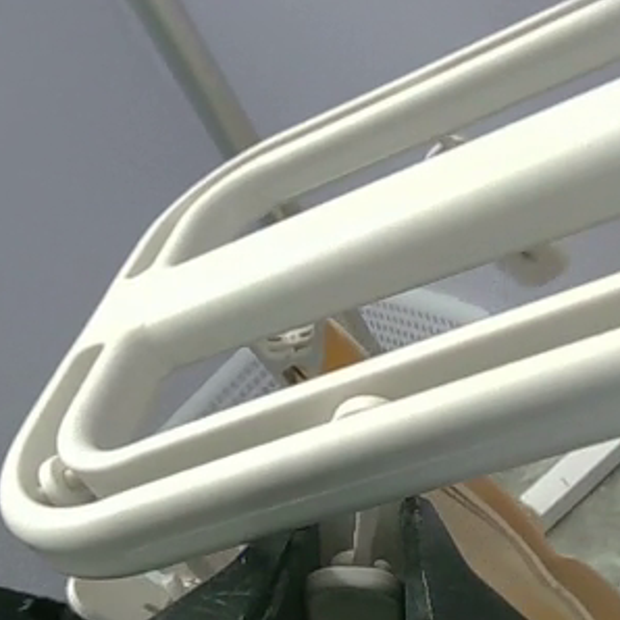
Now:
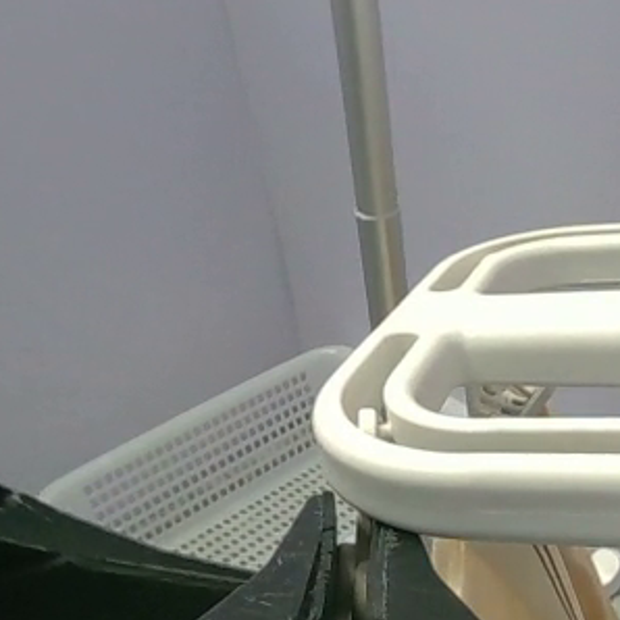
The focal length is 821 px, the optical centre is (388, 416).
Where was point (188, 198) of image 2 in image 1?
[137, 182]
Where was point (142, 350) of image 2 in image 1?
hidden
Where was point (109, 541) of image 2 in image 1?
moved
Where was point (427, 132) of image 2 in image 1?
[322, 42]
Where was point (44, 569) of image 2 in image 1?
moved
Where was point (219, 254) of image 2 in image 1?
hidden
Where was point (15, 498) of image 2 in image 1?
moved
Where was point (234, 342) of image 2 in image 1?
hidden
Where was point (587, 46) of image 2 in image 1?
out of view
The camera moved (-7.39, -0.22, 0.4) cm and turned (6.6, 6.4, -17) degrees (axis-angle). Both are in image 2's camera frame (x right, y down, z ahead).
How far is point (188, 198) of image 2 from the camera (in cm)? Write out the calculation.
In image 1: (137, 182)
Lens distortion: small
Corrected for the turn = (137, 182) rotated by (-6.6, -6.4, 17) degrees = (111, 197)
Disparity in x = 111 - 188 = -77 px
Pixels from centre = 111 - 388 = -277 px
Depth = (focal length · move right - pixels from centre · move ahead) / disparity = (821 · (-7.39) - (-277) · 0.4) / (-77) = (-6067.19 - (-110.8)) / (-77) = -5956.39 / (-77) = 77.4 cm
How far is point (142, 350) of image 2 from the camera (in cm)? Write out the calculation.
In image 1: hidden, so can't triangulate
Depth ≈ 79.6 cm
